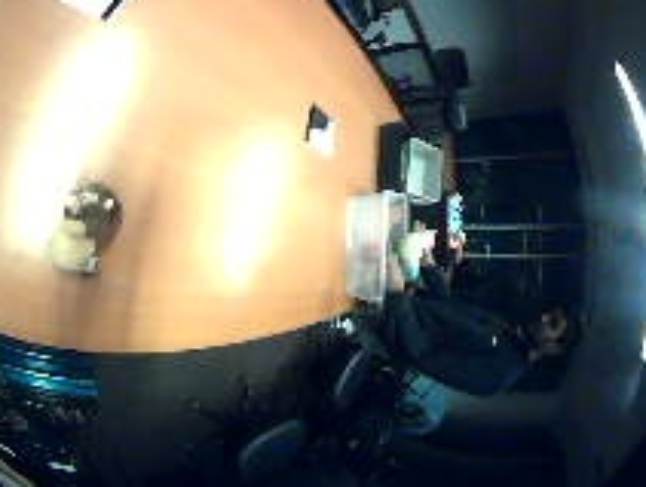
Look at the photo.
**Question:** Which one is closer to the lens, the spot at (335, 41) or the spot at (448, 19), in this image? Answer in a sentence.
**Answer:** Of the spot at (335, 41) and the spot at (448, 19), the one in front from the camera's view is the spot at (335, 41).

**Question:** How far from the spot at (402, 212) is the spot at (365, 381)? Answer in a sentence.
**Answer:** From the spot at (365, 381) to the spot at (402, 212) it is 1.79m.

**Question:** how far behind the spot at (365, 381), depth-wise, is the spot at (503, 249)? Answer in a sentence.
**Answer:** Relative to the camera, the spot at (503, 249) is deeper than the spot at (365, 381) by 1.55m.

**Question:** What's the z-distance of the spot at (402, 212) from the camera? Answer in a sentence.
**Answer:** From where the picture was taken, the spot at (402, 212) is about 1.04m away.

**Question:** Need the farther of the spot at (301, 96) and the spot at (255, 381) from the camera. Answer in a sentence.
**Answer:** Of the spot at (301, 96) and the spot at (255, 381), the one with the larger depth is the spot at (255, 381).

